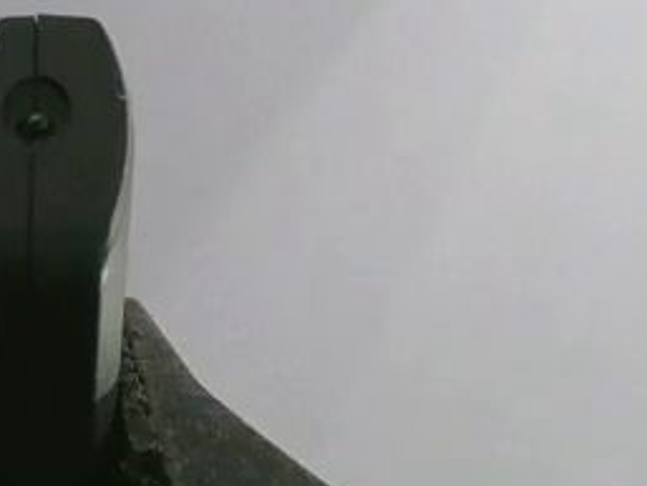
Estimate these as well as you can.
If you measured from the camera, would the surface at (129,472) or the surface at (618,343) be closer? The surface at (129,472).
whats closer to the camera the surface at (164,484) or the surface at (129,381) The surface at (164,484).
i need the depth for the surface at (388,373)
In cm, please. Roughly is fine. ~81 centimetres.
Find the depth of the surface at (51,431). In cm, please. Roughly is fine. ~10 centimetres.
